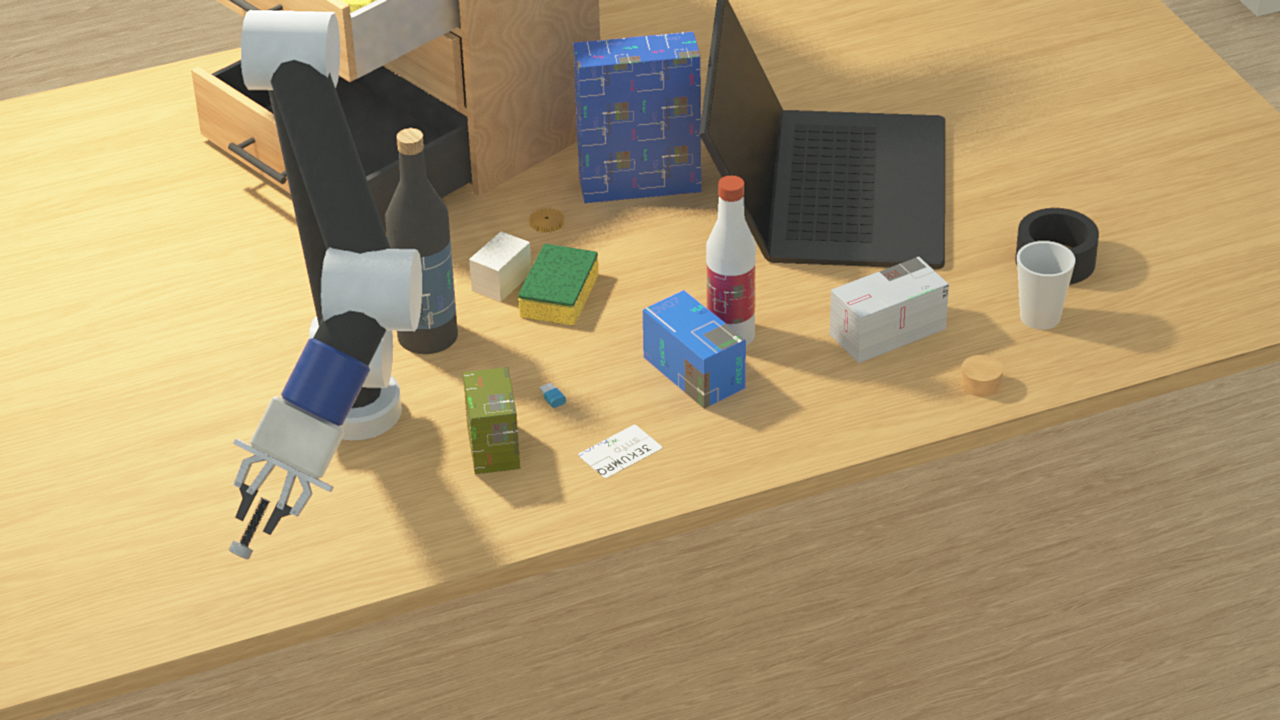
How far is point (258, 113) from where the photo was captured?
347.6cm

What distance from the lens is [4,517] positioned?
10.013ft

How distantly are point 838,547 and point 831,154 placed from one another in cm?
79.5

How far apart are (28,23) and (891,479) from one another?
7.112ft

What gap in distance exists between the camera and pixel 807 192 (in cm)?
349.5

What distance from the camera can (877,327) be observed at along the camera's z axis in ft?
10.56

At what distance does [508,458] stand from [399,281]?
1.775ft

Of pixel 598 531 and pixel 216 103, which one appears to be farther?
pixel 216 103

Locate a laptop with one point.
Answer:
(822, 168)

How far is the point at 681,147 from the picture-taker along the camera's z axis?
347.1cm

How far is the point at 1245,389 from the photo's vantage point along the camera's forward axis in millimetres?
4388

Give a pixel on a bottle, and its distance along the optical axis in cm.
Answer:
(732, 262), 317.8 cm

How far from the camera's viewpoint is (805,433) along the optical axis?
313.9cm

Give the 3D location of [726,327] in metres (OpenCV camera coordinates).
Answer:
(0.104, -0.039, 3.175)

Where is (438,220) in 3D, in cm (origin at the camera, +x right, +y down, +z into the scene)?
(-24.1, -16.7, 315.9)

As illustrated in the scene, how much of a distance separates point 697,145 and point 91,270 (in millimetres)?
805

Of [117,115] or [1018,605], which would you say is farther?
[1018,605]

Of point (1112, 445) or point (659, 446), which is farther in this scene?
point (1112, 445)

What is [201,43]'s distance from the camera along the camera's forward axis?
5276 mm
